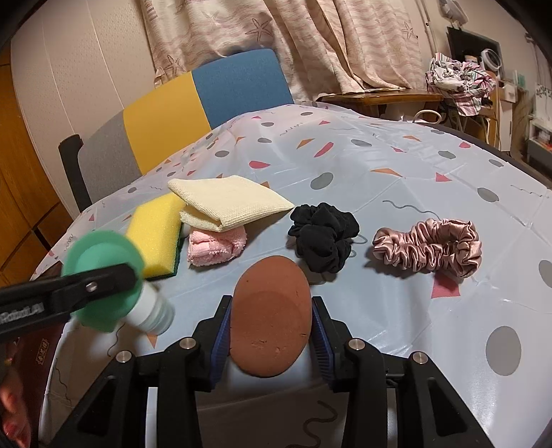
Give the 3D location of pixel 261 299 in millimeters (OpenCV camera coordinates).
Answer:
(-7, 35, 99)

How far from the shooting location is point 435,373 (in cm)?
4.8

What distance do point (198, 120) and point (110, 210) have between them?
0.529 m

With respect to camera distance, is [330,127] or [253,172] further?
[330,127]

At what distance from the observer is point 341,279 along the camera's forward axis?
139 millimetres

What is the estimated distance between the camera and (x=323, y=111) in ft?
1.638

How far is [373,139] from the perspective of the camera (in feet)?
1.049

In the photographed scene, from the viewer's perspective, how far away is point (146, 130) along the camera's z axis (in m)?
0.795

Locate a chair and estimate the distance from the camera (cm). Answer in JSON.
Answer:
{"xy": [201, 102], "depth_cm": 79.5}

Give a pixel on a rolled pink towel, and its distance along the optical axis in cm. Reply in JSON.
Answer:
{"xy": [215, 247], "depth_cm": 17.1}

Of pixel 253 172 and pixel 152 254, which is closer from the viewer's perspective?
pixel 152 254

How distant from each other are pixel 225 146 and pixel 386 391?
0.503 m

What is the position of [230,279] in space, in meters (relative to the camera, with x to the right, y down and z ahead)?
(-0.036, 0.044, 0.171)

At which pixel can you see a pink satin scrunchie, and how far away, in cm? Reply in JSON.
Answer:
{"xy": [430, 250], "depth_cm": 11.3}

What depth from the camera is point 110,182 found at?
84.4 cm

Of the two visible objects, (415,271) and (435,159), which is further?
(435,159)

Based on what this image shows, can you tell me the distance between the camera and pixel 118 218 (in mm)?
415

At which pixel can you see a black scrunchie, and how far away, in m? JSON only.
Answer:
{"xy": [322, 238], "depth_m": 0.127}

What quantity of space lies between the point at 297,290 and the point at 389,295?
0.203ft

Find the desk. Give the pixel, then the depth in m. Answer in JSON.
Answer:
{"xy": [397, 316], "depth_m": 0.103}

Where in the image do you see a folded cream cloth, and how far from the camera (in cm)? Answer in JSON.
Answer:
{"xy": [230, 202], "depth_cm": 18.2}

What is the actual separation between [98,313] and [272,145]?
368 mm

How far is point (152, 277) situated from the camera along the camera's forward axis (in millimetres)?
199
